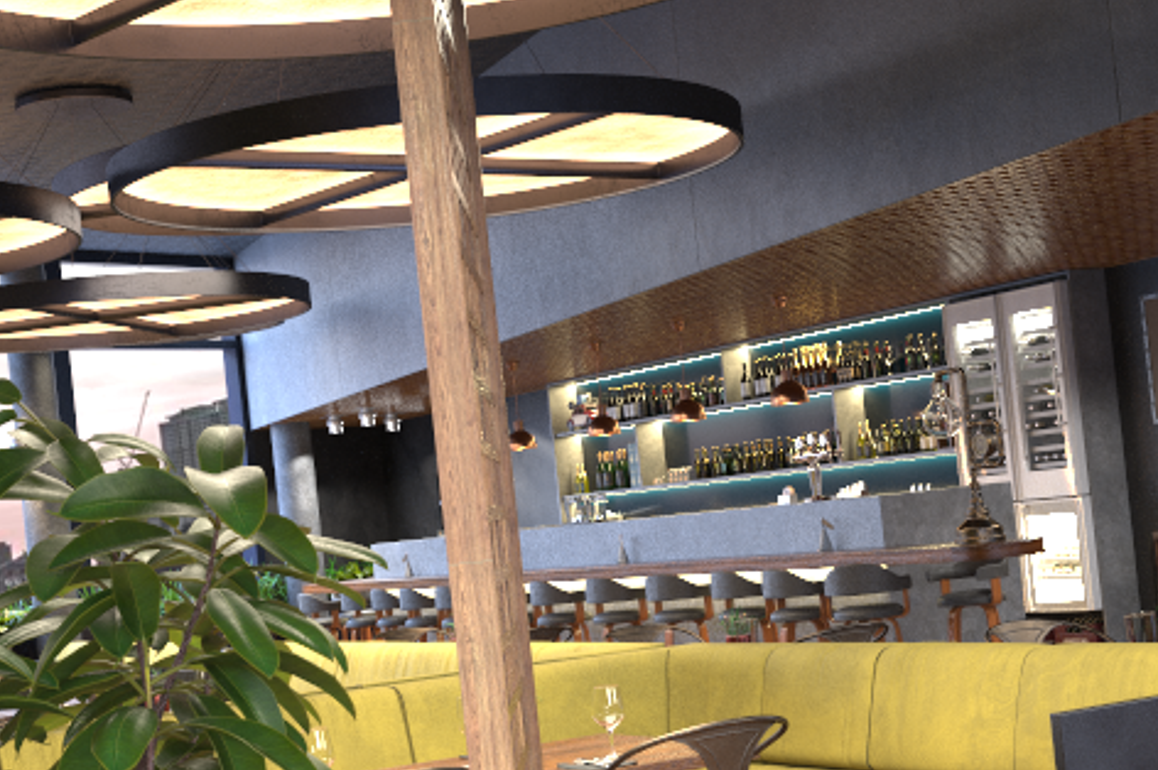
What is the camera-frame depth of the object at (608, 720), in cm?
625.8
